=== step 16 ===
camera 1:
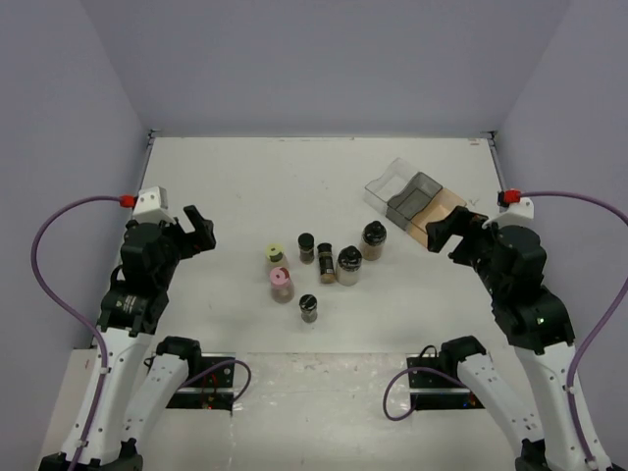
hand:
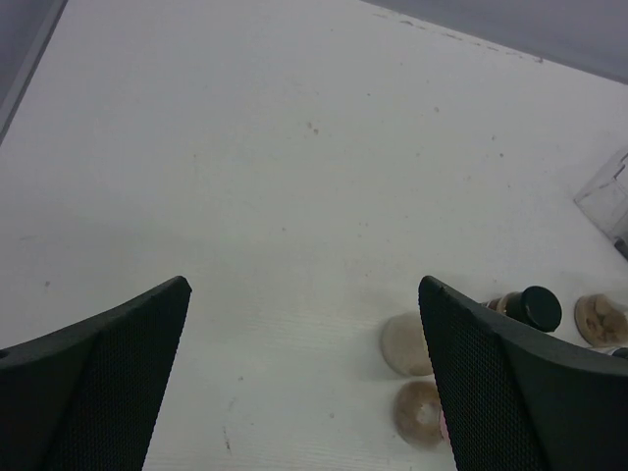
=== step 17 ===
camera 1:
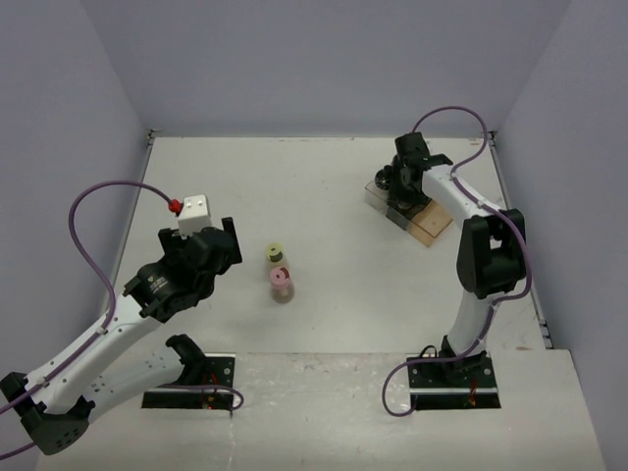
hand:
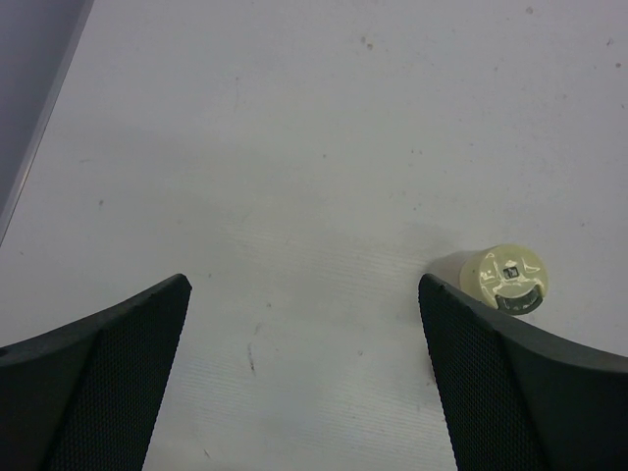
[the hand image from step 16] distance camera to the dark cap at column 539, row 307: 33.1 cm
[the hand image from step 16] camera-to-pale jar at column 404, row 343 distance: 35.7 cm
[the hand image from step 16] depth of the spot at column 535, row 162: 53.0 cm
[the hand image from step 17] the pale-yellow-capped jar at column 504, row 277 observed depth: 24.9 cm
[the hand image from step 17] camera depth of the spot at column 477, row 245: 36.0 cm
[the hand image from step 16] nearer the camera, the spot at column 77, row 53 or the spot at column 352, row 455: The spot at column 352, row 455
